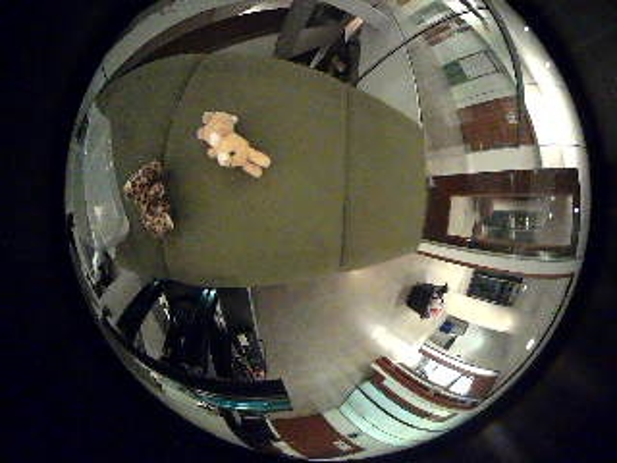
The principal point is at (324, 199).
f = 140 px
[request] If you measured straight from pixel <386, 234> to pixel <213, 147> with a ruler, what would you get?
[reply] Around 0.670 m, point to point.
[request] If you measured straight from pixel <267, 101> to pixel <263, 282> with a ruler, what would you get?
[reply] Around 0.528 m, point to point.
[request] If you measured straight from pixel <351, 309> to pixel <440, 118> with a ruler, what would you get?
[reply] Around 2.419 m, point to point.
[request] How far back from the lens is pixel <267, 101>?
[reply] Roughly 0.354 m from the viewpoint.
